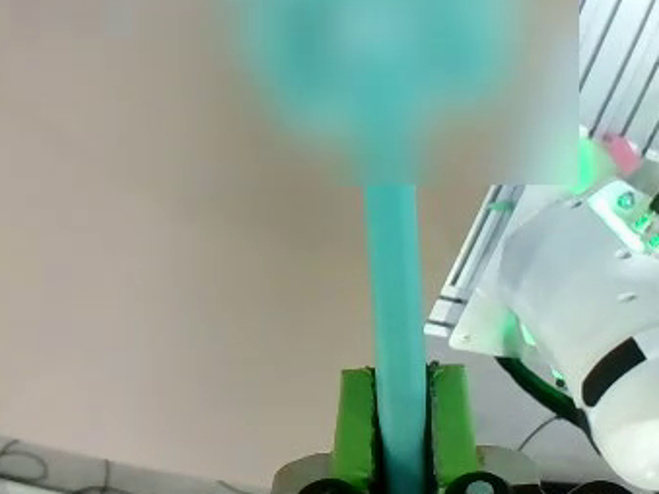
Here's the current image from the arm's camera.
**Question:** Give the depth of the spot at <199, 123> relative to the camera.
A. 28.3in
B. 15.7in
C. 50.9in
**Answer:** B.

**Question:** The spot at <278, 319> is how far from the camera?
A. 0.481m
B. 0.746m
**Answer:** A.

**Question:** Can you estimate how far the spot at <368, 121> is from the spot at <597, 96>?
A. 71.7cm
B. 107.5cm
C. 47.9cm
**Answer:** C.

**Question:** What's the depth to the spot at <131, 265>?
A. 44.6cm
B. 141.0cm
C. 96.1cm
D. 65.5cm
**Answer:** A.

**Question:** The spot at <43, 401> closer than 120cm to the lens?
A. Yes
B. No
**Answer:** A.

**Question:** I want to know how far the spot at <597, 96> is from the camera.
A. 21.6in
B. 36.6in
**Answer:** A.

